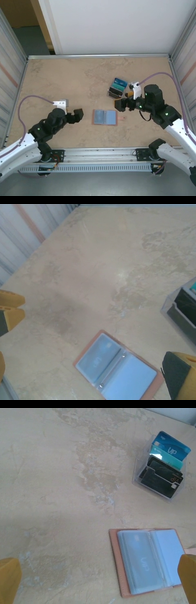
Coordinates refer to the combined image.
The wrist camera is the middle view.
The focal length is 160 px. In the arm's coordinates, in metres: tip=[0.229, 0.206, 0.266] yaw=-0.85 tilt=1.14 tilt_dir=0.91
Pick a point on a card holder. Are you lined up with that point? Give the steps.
Card holder: pixel (116, 367)
Spot straight below the gripper: (140, 399)
Gap right in the picture ≈ -0.035 m
Gap up in the picture ≈ 0.056 m
Picture right, in the arm's axes = (cos(yaw), sin(yaw)) = (cos(-0.85), sin(-0.85)) = (0.660, -0.751)
Picture up, in the arm's axes = (-sin(yaw), cos(yaw)) = (0.751, 0.660)
Move = gap right · picture right + gap up · picture up = -0.035 · (0.660, -0.751) + 0.056 · (0.751, 0.660) = (0.019, 0.063) m
Goal = tip + move = (0.229, 0.206) + (0.019, 0.063) = (0.248, 0.269) m
Length of the move = √(0.019² + 0.063²) = 0.066 m
Lined up (within 0.02 m)? 0.066 ≥ 0.02, so no
